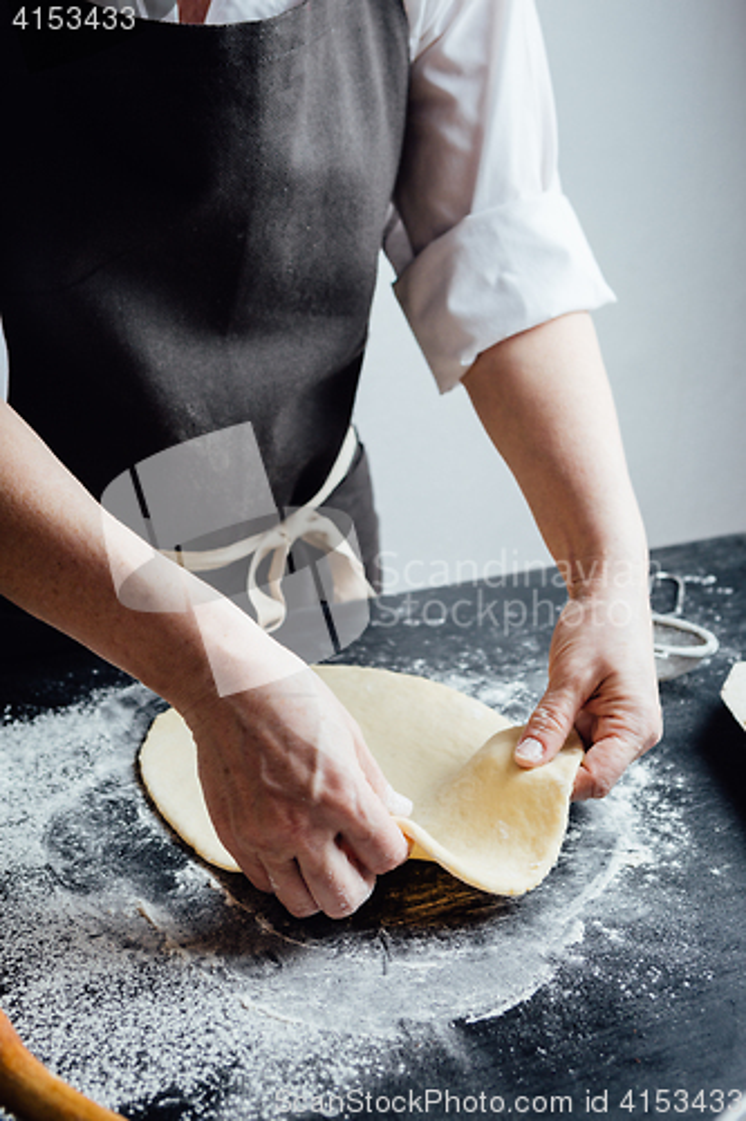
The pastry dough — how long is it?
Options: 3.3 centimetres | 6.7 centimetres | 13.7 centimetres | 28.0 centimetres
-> 28.0 centimetres
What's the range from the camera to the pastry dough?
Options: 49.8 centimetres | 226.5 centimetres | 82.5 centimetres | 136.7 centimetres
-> 82.5 centimetres
